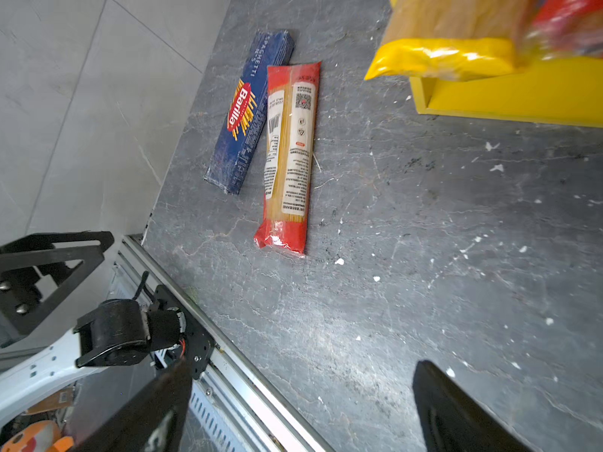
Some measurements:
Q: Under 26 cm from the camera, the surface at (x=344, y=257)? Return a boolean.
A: false
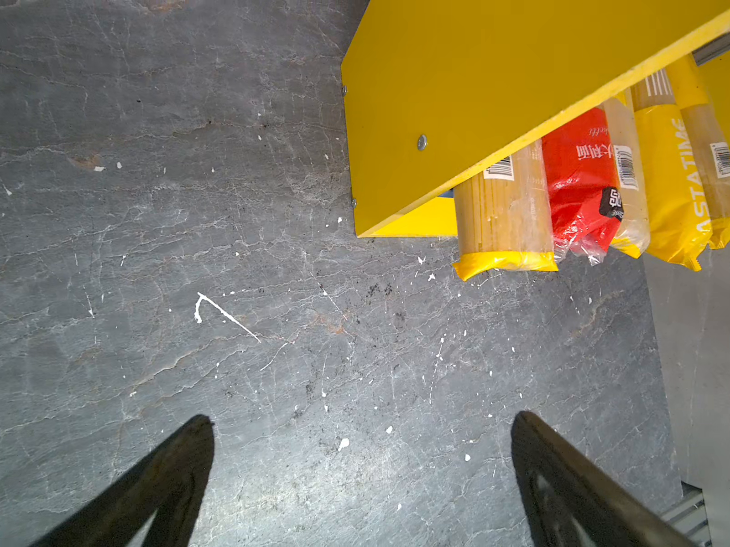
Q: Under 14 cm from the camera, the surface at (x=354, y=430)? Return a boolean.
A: false
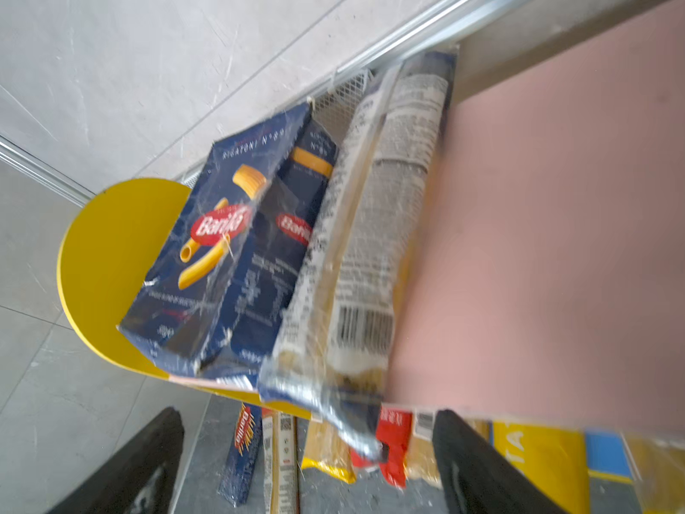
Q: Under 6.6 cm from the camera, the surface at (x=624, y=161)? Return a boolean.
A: false
